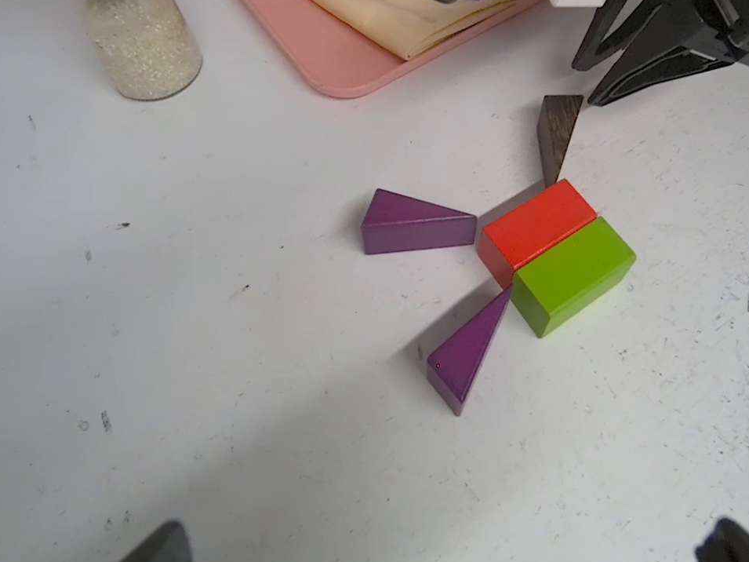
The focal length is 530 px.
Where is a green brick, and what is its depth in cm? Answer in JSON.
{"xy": [590, 260], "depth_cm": 27.9}
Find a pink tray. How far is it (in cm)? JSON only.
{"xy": [345, 64], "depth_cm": 37.9}
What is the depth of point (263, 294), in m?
0.298
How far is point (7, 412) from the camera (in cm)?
26.3
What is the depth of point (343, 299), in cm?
29.8
